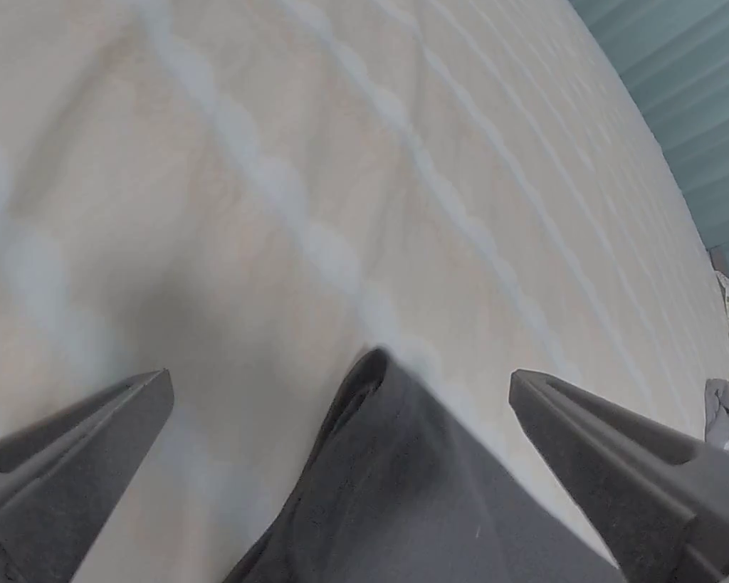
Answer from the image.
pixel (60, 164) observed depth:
7.8 centimeters
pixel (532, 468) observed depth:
17.9 centimeters
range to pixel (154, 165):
9.5 centimeters
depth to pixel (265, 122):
12.1 centimeters
